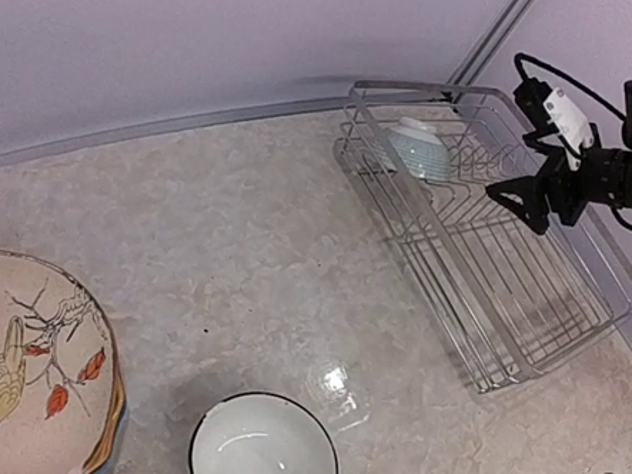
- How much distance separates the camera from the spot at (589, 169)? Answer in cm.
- approximately 42.9 cm
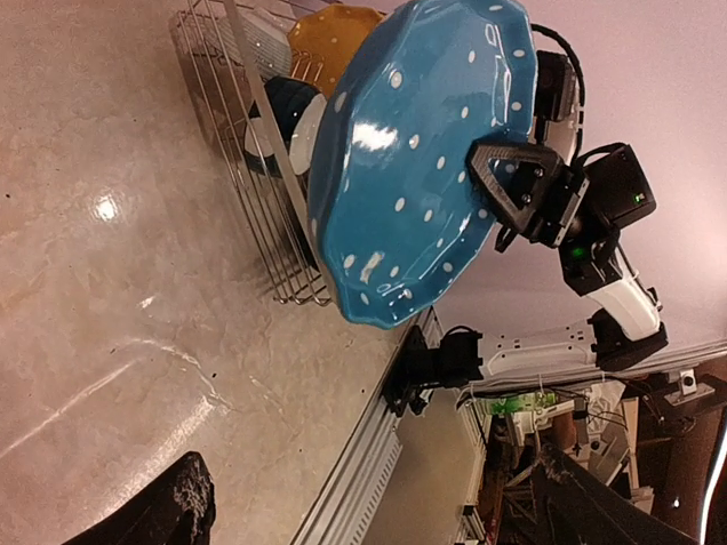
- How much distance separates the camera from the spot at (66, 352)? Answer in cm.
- approximately 24.4 cm
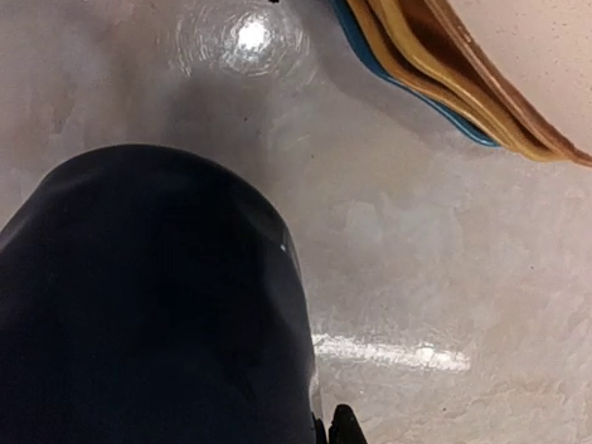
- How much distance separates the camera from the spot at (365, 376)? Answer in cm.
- approximately 20.0 cm
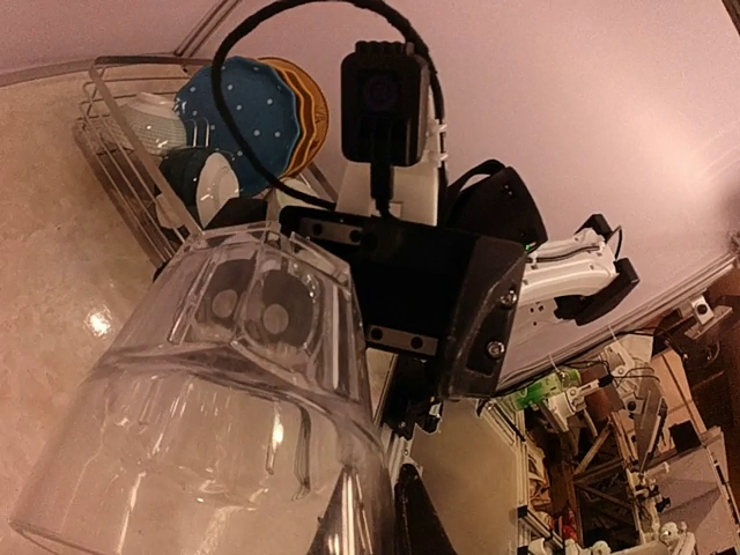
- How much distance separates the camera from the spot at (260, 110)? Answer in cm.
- approximately 49.5 cm
